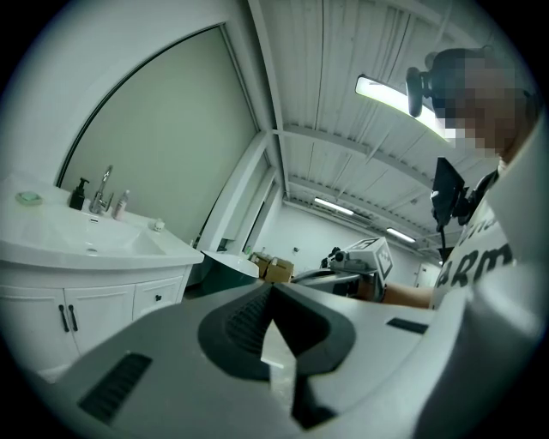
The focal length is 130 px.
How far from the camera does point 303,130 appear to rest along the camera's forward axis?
185.2cm

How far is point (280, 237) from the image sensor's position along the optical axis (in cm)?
447.2

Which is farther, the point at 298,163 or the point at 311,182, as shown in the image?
the point at 311,182

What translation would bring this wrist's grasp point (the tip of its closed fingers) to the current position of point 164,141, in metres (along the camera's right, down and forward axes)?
(-0.859, -0.661, 0.632)

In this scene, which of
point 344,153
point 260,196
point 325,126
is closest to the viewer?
point 325,126

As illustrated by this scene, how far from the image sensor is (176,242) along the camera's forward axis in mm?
687

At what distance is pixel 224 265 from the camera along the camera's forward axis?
113.5 centimetres

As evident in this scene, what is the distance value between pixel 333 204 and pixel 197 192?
3277mm

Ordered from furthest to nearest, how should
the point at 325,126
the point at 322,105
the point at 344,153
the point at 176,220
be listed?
the point at 344,153
the point at 325,126
the point at 322,105
the point at 176,220

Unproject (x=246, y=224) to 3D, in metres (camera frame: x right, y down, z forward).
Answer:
(-0.565, 0.099, 2.702)

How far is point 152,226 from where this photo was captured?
68.8cm

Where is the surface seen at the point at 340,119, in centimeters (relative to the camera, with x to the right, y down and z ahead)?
(95.9, -143.9, 146.6)

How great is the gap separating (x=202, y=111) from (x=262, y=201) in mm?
2031

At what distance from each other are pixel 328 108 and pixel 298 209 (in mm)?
3451

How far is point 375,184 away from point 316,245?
265.2 centimetres

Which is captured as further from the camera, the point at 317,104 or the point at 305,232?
the point at 305,232

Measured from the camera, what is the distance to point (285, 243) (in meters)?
4.421

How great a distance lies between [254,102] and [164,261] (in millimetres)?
2016

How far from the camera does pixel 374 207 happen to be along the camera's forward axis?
307.8 centimetres

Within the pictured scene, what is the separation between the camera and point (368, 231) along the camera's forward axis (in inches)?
156.14

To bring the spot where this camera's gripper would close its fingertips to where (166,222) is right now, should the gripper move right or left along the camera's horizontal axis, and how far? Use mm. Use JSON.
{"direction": "left", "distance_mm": 1052}

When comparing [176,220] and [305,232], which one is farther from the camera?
[305,232]

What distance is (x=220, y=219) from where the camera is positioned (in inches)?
65.68

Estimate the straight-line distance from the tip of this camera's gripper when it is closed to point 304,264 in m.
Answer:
4.495

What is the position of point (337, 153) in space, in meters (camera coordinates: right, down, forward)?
(1.205, -1.236, 2.137)

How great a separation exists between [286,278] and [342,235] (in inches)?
105.04

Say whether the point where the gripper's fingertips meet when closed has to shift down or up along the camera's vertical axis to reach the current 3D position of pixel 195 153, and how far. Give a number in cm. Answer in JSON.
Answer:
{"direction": "up", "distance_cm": 70.7}
